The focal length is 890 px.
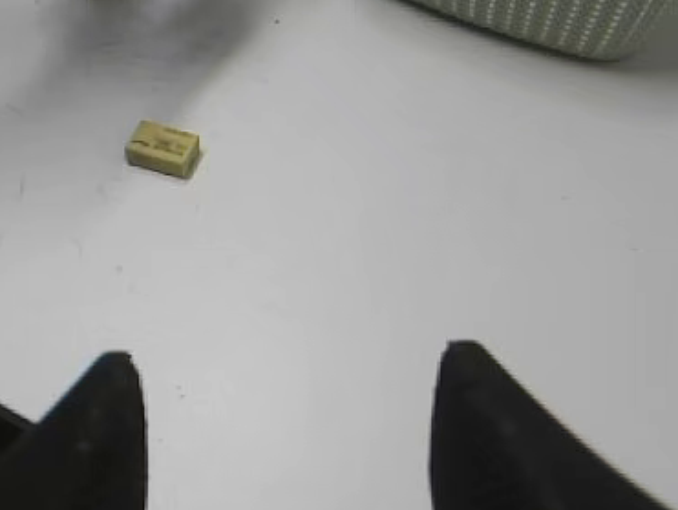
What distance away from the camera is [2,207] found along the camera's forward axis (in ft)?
1.375

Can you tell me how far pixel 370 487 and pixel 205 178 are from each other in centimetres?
17.2

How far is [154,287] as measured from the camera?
1.303 feet

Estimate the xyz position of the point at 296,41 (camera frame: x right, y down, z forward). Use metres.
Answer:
(-0.024, -0.120, 0.500)

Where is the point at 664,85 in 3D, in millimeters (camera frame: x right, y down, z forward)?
(176, -92, 494)

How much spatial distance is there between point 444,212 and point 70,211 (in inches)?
7.02

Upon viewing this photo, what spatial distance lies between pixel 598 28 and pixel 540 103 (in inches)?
1.90

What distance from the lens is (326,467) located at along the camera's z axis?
35.3 centimetres

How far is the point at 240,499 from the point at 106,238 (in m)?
0.140

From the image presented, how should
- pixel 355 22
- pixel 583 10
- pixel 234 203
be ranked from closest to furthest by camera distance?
pixel 234 203 < pixel 583 10 < pixel 355 22

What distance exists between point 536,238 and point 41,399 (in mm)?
232

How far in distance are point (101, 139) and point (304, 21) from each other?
14.0cm

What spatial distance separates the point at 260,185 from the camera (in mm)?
436

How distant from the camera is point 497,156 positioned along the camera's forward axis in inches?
17.97

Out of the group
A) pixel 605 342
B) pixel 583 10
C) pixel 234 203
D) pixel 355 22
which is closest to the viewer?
pixel 605 342

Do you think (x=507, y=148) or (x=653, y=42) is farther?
(x=653, y=42)

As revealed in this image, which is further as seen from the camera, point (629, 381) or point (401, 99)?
point (401, 99)

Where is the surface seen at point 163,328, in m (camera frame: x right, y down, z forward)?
(-0.076, 0.032, 0.386)

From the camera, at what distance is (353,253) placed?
1.360ft

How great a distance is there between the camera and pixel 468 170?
0.449 m

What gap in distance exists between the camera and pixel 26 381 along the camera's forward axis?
36.8 cm

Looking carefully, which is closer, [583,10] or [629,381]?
[629,381]

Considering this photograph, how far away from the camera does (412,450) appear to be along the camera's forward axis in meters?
0.359
